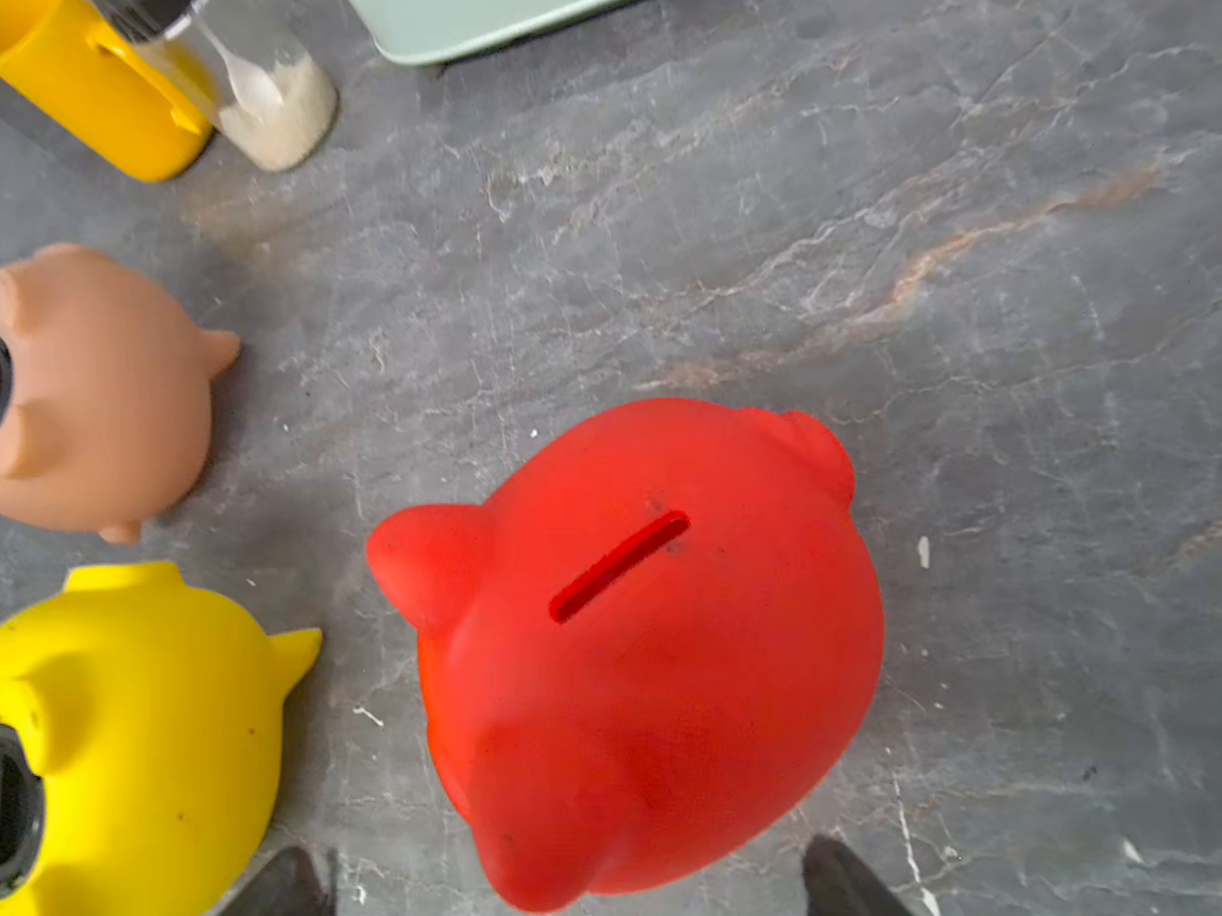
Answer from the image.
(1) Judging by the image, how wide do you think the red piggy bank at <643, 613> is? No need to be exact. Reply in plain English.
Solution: The red piggy bank at <643, 613> is approximately 101 mm in width.
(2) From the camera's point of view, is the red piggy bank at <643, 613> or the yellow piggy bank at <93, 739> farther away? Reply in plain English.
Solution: Comparing the yellow piggy bank at <93, 739> with the red piggy bank at <643, 613>, the object at greater depth is the yellow piggy bank.
